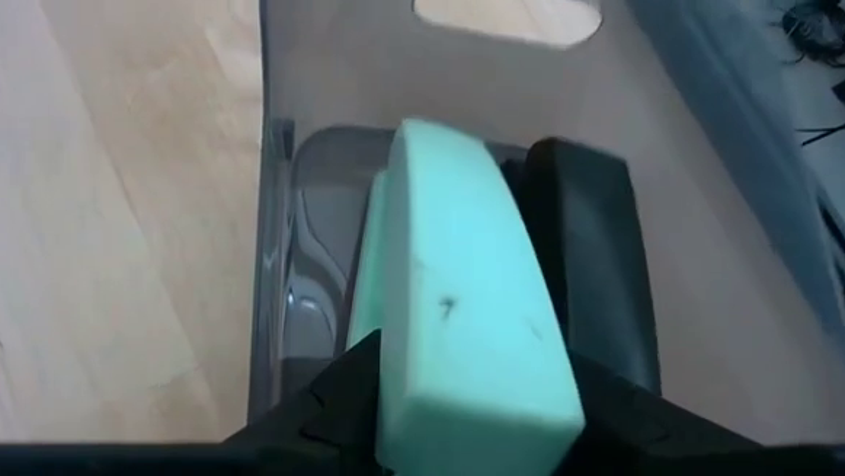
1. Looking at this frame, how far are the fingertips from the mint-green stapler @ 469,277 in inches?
1.3 inches
